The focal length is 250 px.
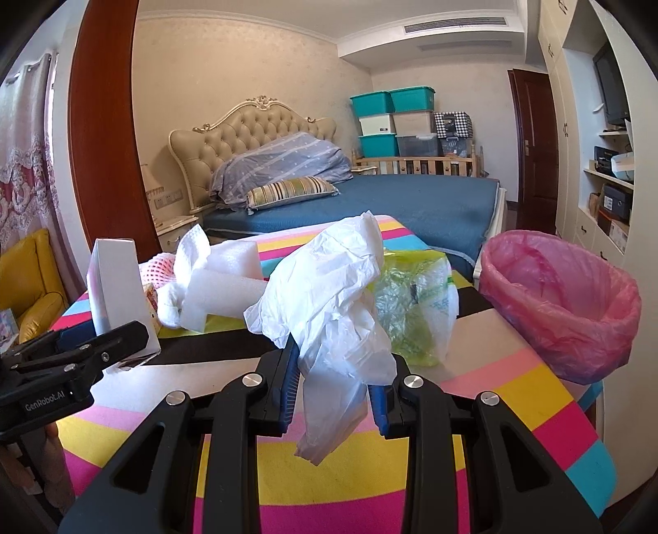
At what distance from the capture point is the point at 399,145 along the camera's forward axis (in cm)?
304.3

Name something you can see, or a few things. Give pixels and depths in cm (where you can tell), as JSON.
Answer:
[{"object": "pink-lined bin", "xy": [564, 304]}, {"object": "crumpled white bag", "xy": [329, 300], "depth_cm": 9.4}]

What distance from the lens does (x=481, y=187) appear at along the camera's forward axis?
55.90 inches

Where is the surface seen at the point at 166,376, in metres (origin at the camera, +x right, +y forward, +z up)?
(-0.158, 0.191, -0.100)

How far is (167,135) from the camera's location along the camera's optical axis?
153.2 cm

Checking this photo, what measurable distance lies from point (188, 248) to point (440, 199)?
1.196m

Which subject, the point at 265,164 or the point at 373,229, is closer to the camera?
the point at 373,229

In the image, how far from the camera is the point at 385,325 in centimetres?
18.1

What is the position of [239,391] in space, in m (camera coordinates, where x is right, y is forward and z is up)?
(-0.030, 0.072, -0.039)

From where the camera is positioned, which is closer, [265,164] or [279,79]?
[265,164]

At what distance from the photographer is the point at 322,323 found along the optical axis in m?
0.092

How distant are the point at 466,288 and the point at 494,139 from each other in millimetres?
3941

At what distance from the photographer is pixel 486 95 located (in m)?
2.510

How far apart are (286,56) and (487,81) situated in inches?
111.66

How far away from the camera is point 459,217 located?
874 millimetres

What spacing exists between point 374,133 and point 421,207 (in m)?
2.722

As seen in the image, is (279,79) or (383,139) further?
(383,139)

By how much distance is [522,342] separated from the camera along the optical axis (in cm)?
16.9
